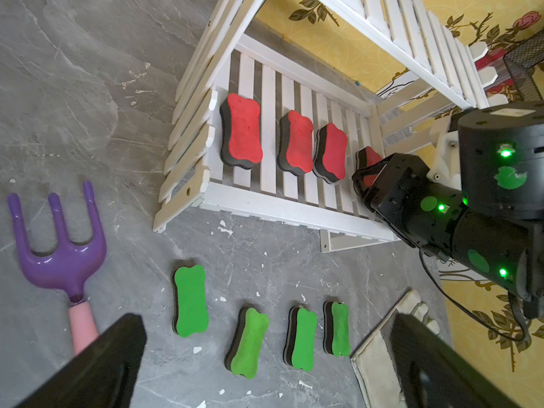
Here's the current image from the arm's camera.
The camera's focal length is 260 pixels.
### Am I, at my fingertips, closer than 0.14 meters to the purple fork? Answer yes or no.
No.

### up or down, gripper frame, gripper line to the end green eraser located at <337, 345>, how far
Jog 0.309 meters down.

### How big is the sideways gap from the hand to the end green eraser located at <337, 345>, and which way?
0.113 meters to the right.

